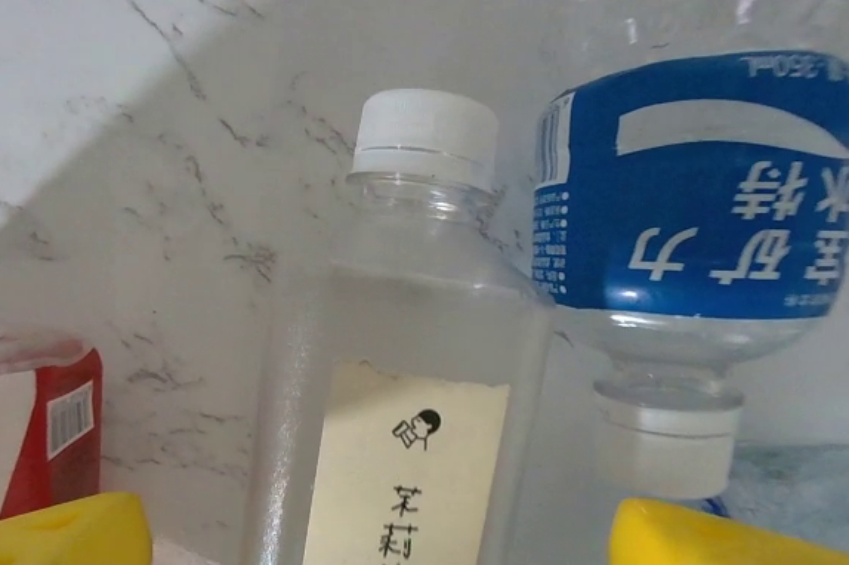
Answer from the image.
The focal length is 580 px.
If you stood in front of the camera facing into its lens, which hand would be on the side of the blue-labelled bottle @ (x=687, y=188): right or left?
left
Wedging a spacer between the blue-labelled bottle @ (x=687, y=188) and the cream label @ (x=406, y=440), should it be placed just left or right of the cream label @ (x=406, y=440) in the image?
right
